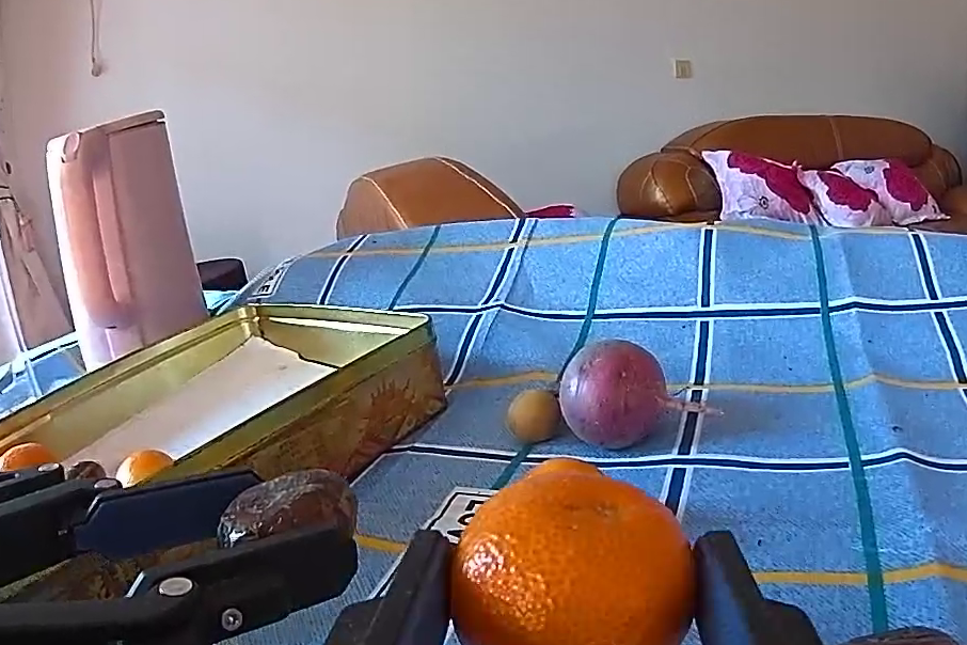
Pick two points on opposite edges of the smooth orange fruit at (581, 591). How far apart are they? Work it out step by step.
True span ≈ 4.2 cm
Edges: (462, 535), (681, 638)
Apparent span = √((681 − 462)² + (638 − 535)²) = 242 px
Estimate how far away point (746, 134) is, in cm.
274.3
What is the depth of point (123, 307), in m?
0.445
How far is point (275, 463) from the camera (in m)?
0.264
